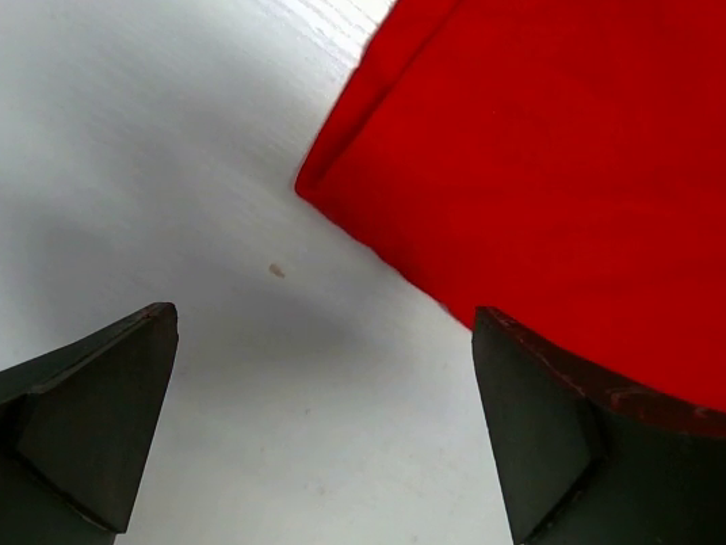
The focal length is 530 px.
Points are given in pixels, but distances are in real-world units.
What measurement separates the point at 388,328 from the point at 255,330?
49 millimetres

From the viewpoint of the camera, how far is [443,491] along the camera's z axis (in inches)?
9.44

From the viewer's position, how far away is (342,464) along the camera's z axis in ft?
0.741

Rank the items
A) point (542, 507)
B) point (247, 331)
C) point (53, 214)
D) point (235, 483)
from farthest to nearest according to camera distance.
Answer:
point (235, 483) > point (247, 331) > point (53, 214) > point (542, 507)

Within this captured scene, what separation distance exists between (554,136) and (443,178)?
40 mm

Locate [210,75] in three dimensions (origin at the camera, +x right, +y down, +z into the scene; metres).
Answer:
(-0.046, -0.060, 0.158)

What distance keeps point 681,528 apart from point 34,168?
182mm

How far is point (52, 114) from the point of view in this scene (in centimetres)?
15.6

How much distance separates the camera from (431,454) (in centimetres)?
23.0

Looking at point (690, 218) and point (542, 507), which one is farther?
point (690, 218)

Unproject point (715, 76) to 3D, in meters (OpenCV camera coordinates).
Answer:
(0.118, -0.066, 0.179)

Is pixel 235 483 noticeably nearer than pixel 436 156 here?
No

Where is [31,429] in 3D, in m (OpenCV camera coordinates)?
(-0.052, 0.024, 0.081)

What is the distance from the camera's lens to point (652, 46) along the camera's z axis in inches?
6.79

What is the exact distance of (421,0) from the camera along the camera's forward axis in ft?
0.517

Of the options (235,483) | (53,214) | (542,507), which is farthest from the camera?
(235,483)

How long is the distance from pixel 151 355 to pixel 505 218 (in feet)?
0.412

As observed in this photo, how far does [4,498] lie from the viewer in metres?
0.075

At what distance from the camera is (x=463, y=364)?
213mm

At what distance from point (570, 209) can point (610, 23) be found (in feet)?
0.200

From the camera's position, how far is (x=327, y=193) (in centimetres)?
17.7

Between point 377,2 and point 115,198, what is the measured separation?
0.103m

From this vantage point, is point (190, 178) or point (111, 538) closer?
point (111, 538)
